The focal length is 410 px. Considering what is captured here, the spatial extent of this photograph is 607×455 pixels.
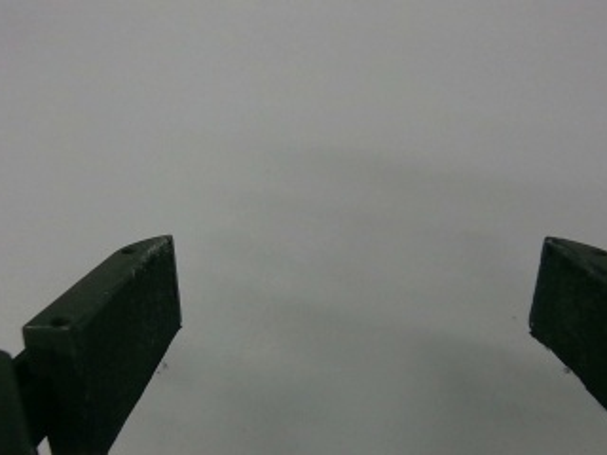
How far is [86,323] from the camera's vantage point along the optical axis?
0.062m

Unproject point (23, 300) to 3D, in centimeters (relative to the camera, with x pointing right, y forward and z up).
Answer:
(-9.2, 13.9, -2.4)

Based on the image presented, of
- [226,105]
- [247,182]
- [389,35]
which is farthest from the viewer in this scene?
[389,35]

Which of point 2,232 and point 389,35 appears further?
point 389,35

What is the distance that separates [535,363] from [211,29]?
215 millimetres

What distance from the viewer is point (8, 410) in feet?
0.168

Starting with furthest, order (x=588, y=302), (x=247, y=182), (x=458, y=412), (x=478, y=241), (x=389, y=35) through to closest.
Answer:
(x=389, y=35), (x=247, y=182), (x=478, y=241), (x=458, y=412), (x=588, y=302)

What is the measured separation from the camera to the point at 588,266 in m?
0.074

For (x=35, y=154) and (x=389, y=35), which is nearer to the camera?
(x=35, y=154)

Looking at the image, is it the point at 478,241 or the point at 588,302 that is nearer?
the point at 588,302

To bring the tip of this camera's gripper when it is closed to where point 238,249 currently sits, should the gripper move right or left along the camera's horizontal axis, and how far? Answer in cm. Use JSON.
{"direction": "left", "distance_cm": 3.6}

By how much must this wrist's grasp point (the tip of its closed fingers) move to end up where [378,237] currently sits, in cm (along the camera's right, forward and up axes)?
(1.4, 3.2, 0.3)

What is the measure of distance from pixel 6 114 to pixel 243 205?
0.417ft

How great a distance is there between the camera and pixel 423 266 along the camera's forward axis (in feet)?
0.450

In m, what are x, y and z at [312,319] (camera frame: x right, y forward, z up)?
(0.003, 0.129, -0.029)

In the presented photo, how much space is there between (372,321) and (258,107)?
110 mm

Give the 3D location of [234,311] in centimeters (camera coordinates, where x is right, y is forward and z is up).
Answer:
(-2.2, 13.3, -2.7)

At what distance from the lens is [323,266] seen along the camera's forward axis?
13.9 centimetres

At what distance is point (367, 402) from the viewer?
0.115 meters

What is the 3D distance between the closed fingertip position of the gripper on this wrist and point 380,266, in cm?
3.0

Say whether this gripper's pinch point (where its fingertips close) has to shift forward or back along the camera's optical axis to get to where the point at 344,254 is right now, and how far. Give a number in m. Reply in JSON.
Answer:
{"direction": "forward", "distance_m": 0.029}

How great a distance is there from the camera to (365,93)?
0.187 metres

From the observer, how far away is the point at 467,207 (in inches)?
5.87

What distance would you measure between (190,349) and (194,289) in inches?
0.80

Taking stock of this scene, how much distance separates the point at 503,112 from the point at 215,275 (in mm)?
139

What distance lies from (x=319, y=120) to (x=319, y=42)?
0.059m

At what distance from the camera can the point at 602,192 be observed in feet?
0.490
